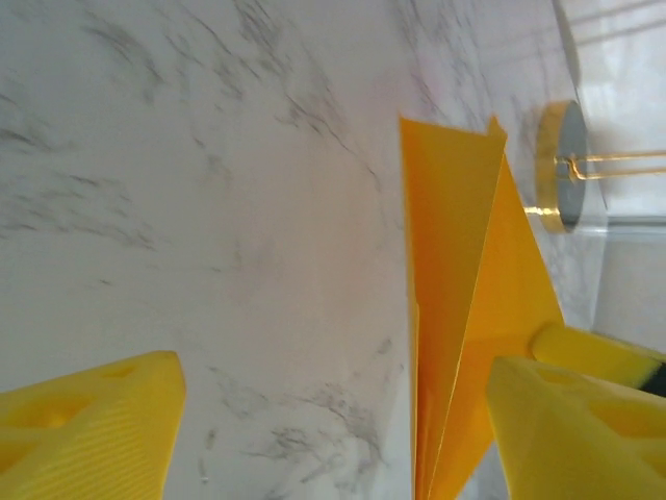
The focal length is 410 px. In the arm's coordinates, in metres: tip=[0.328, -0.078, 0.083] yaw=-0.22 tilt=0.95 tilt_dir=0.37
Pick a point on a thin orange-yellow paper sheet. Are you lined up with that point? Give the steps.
Thin orange-yellow paper sheet: at (456, 283)
Where the gripper would land, going straight down: (177, 323)
Gap right in the image ≈ 0.070 m
Gap up in the image ≈ 0.015 m
Image right, in the arm's axes = (cos(yaw), sin(yaw)) = (cos(-0.22), sin(-0.22)) = (0.976, -0.218)
Image up, in the arm's axes = (-sin(yaw), cos(yaw)) = (0.218, 0.976)
Move = gap right × image right + gap up × image up = 0.070 × (0.976, -0.218) + 0.015 × (0.218, 0.976) = (0.072, -0.001) m
Goal = tip + move = (0.328, -0.078) + (0.072, -0.001) = (0.400, -0.079) m
Length of the move = √(0.072² + (-0.001)²) = 0.072 m
Lined up (within 0.02 m)? 0.072 ≥ 0.02, so no
